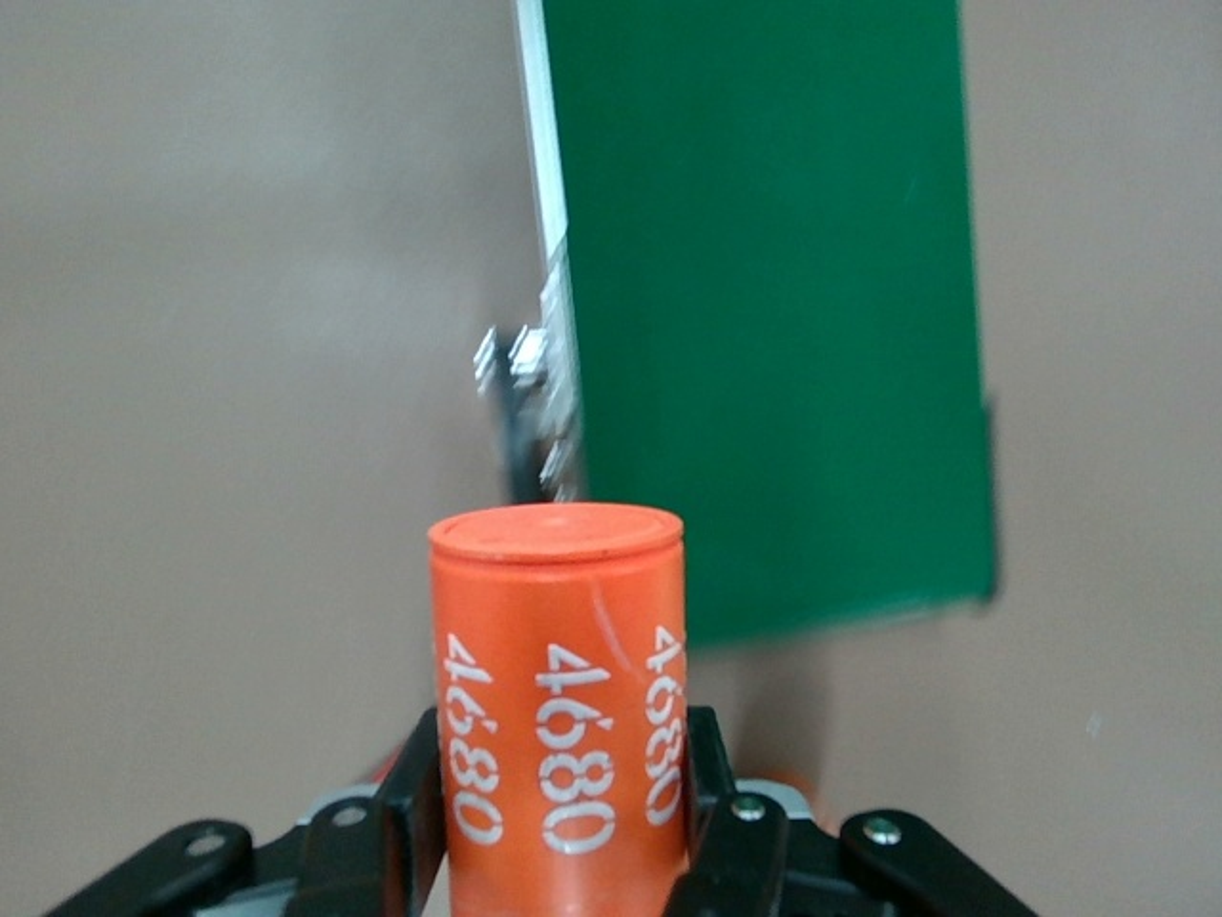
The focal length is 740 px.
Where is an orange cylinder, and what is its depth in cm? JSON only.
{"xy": [558, 597], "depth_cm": 11.0}
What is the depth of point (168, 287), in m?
0.283
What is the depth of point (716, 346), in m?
0.250
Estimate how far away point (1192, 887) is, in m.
0.385
